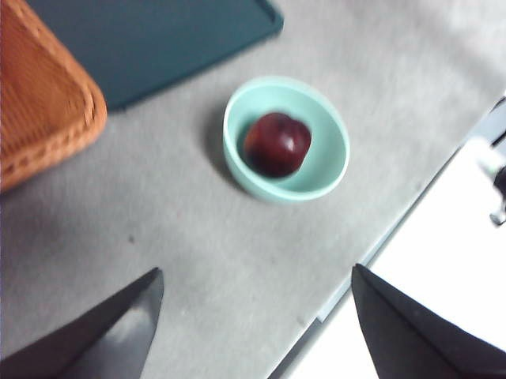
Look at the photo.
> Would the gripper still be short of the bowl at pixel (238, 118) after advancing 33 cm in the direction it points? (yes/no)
no
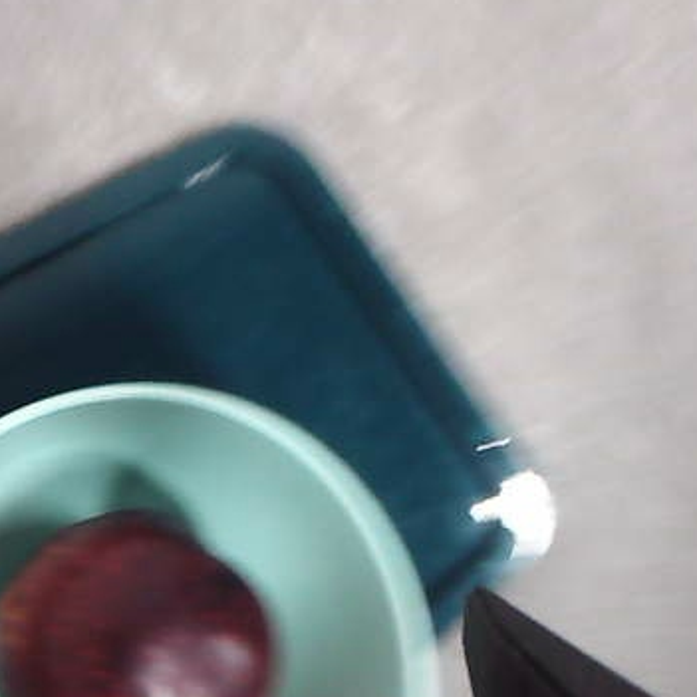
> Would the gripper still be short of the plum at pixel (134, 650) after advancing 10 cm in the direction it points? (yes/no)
no
